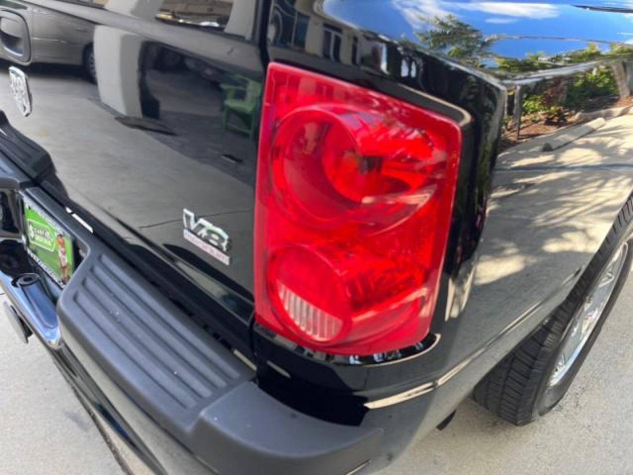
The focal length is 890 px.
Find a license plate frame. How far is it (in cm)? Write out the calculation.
Pixel: (48, 243)
Edge pixels: (23, 195), (67, 281)
Span in pixels = sqrt((67 - 23)^2 + (281 - 195)^2) = 97 px
Real span ≈ 21.4 cm
Depth = focal length * real span / span in pixels = 890 * 21.4 / 97 = 196.4 cm
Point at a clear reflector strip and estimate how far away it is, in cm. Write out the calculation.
Pixel: (309, 316)
Edge pixels: (277, 287), (335, 335)
Span in pixels = sqrt((335 - 277)^2 + (335 - 287)^2) = 75 px
Real span ≈ 11.5 cm
Depth = focal length * real span / span in pixels = 890 * 11.5 / 75 = 136.5 cm
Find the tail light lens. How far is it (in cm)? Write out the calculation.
Pixel: (351, 213)
Edge pixels: (340, 81), (356, 352)
Span in pixels = sqrt((356 - 340)^2 + (352 - 81)^2) = 271 px
Real span ≈ 39.5 cm
Depth = focal length * real span / span in pixels = 890 * 39.5 / 271 = 129.7 cm
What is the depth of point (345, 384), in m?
1.39
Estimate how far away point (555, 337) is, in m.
2.00
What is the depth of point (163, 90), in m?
1.50
